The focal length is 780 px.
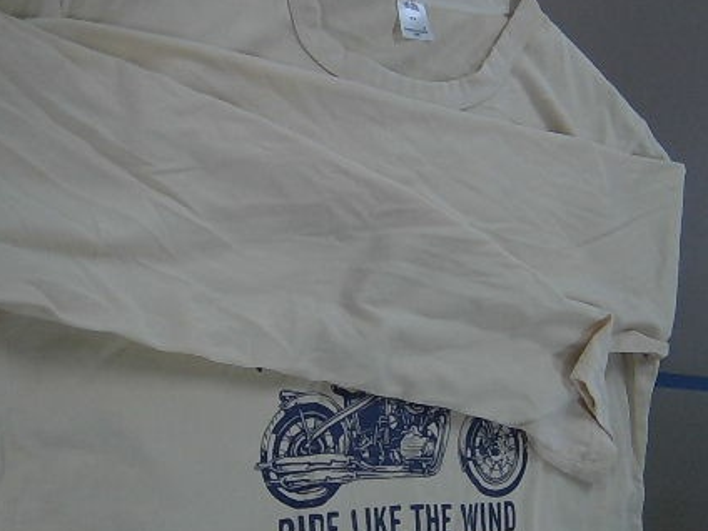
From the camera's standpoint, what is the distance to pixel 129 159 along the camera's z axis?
340 mm

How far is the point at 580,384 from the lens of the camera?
471 millimetres

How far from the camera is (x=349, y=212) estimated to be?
1.323 ft

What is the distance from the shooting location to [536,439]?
1.491 feet

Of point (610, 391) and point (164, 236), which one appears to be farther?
point (610, 391)

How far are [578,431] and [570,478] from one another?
2.9 centimetres

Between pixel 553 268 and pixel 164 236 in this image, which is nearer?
pixel 164 236

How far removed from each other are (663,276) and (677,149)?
0.367ft

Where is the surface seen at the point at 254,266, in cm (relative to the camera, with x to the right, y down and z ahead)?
(-4.7, 0.0, 36.6)

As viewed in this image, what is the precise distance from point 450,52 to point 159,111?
19.2 cm

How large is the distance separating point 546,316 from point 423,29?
0.18 meters

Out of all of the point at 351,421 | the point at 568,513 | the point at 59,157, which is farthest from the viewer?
the point at 568,513

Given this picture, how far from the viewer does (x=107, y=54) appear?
34.7 centimetres

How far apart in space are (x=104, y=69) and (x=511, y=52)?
0.26 meters

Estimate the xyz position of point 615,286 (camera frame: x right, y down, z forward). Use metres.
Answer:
(0.167, 0.014, 0.506)

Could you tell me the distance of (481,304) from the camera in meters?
0.44

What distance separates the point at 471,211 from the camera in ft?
1.50

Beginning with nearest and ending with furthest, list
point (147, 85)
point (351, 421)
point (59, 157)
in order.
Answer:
point (59, 157)
point (147, 85)
point (351, 421)

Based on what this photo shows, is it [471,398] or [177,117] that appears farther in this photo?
[471,398]

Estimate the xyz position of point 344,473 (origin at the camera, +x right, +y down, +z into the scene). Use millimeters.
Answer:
(-5, 103, 381)

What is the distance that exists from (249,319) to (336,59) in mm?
152

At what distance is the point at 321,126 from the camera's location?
0.41 meters

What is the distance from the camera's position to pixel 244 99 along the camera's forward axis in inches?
15.02
